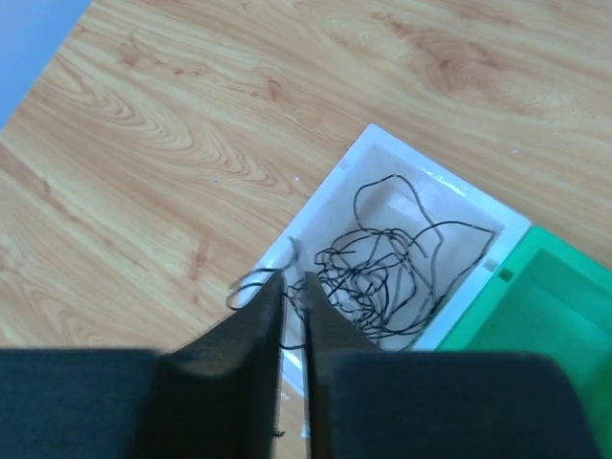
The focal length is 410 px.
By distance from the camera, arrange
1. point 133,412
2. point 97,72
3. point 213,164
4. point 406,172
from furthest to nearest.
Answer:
point 97,72 → point 213,164 → point 406,172 → point 133,412

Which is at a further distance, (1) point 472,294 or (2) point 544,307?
(2) point 544,307

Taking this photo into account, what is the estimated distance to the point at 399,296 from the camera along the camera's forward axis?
1.045 feet

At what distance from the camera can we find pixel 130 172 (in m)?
0.42

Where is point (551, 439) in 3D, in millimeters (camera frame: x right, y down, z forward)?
(18, 15, 30)

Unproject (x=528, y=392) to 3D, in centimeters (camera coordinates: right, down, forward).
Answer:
(1.7, 1.3, 3.2)

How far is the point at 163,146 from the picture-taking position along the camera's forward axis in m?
0.42

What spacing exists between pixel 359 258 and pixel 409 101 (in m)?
0.15

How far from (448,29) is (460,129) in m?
0.10

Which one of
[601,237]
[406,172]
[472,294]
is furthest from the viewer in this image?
[601,237]

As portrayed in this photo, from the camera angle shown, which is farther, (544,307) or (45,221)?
(45,221)

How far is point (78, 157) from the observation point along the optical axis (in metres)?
0.45

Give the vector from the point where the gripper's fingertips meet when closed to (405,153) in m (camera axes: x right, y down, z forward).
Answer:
(0.069, -0.069, 0.119)

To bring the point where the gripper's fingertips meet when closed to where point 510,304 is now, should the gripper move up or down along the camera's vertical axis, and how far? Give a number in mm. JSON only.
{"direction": "down", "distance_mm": 36}

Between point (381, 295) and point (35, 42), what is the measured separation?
509mm

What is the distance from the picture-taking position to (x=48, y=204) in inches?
17.32

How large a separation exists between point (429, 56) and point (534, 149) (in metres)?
0.12

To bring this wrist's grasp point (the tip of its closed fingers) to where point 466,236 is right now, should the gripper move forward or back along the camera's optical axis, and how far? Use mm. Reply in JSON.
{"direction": "forward", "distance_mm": 122}

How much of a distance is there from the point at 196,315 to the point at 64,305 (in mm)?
145

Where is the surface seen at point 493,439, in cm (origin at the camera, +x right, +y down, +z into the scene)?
(1.4, 1.5, 3.0)

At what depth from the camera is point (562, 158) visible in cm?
31.7

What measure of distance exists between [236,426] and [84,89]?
505 mm

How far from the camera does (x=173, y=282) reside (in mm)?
379

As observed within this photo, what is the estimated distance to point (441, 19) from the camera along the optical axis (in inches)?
14.61

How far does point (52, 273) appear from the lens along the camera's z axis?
1.368 ft

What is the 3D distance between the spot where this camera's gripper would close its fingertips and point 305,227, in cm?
12.8

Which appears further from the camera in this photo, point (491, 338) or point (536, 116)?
point (536, 116)
